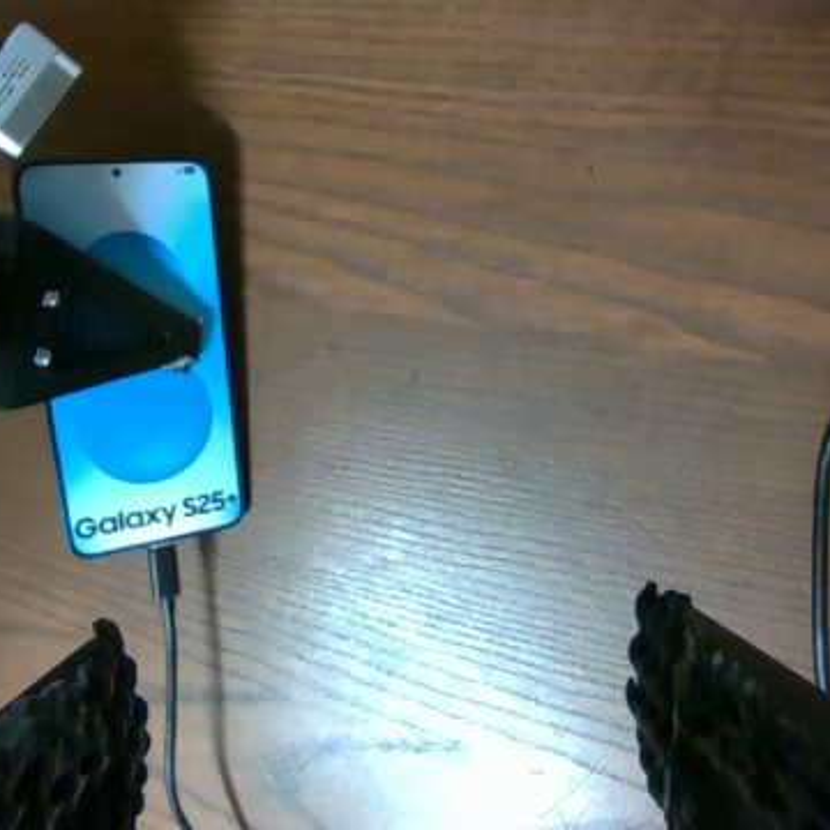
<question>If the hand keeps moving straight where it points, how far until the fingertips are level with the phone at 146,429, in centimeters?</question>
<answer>Looks like 20.4 centimeters.</answer>
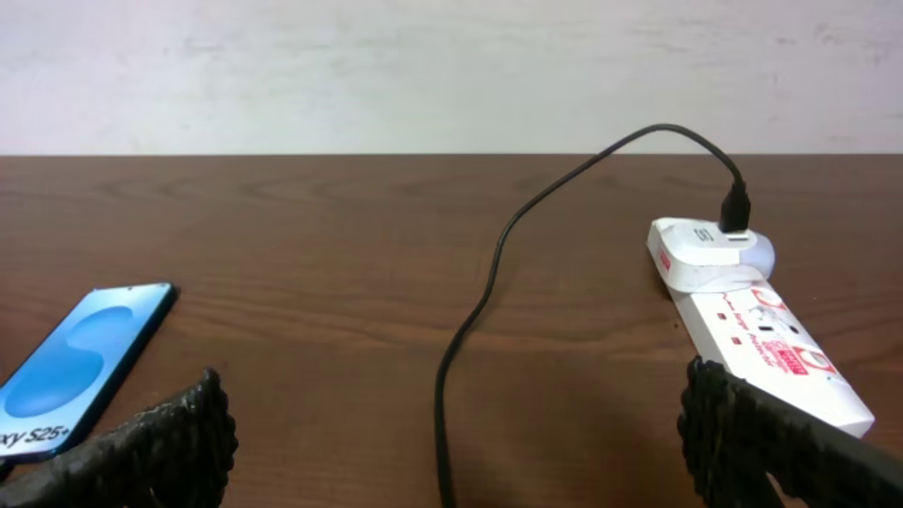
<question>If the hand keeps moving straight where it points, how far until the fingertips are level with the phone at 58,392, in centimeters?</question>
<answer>Looks like 15.5 centimeters.</answer>
